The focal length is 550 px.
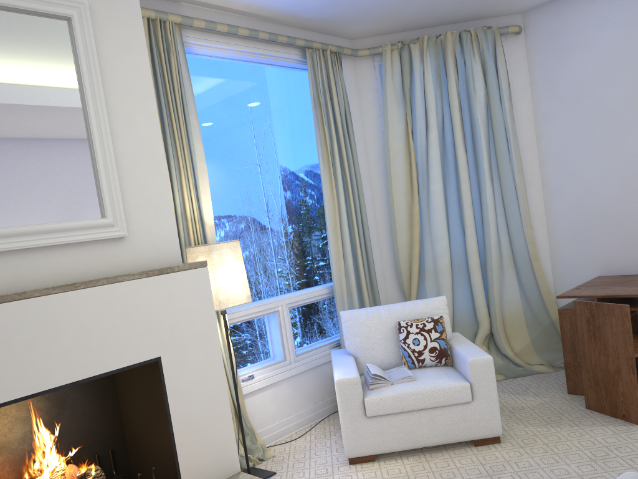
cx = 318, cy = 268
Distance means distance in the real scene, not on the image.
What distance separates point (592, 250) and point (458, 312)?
1.00m

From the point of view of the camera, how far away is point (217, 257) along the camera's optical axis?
2604mm

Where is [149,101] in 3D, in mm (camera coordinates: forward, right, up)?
(2377, -732, 722)

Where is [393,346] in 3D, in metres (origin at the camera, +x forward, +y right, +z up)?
(3.14, 0.42, -0.44)

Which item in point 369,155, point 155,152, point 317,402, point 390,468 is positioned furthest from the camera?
point 369,155

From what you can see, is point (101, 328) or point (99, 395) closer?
point (101, 328)

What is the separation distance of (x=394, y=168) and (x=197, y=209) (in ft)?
5.31

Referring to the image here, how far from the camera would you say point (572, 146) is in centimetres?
381

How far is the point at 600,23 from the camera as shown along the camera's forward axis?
3578 mm

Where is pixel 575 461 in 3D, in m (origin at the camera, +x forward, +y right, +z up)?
(2.48, 1.15, -0.86)

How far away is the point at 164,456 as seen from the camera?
7.69 ft

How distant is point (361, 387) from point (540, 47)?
2.76 m

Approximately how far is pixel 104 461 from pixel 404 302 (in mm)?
1777

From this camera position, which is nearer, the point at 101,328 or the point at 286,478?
the point at 101,328

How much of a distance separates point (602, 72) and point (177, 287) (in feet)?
10.1

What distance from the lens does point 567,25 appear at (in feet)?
12.2

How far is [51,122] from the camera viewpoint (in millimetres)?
2075

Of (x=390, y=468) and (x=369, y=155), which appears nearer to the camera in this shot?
(x=390, y=468)

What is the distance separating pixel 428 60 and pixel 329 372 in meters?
2.25

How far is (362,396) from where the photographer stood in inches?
108

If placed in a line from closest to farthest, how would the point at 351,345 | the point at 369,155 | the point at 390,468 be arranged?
the point at 390,468 < the point at 351,345 < the point at 369,155

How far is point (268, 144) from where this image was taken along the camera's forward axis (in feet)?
11.3

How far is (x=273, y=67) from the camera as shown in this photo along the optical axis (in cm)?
351
